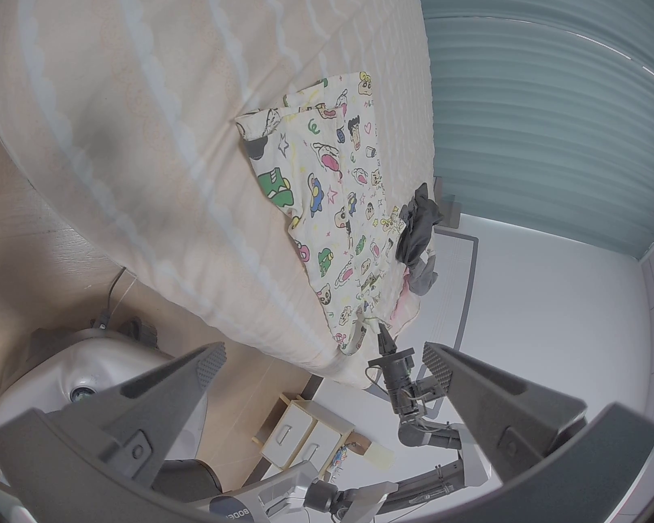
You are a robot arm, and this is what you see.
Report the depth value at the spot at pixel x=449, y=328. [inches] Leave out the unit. 51.9
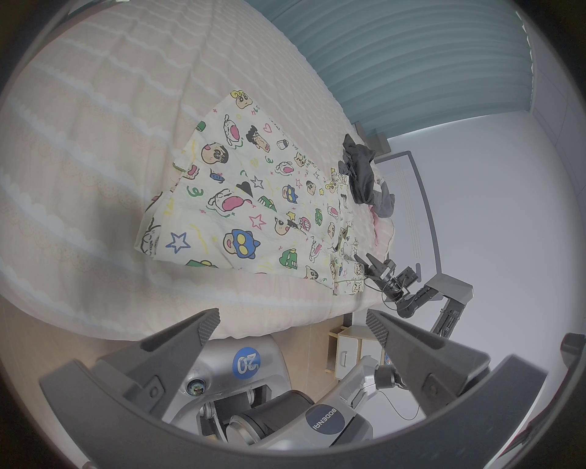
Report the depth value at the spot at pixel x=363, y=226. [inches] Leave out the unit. 30.8
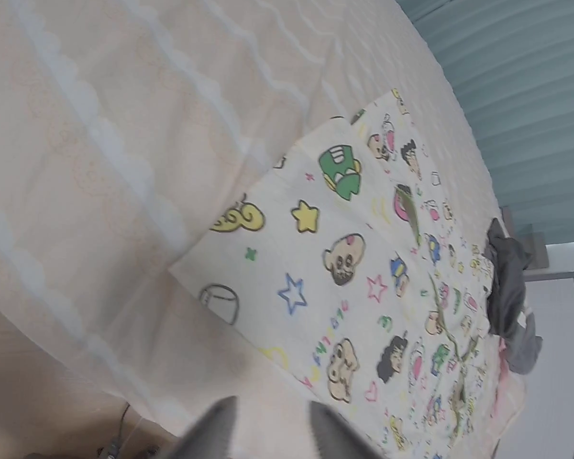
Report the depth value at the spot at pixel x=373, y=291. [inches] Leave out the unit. 8.1
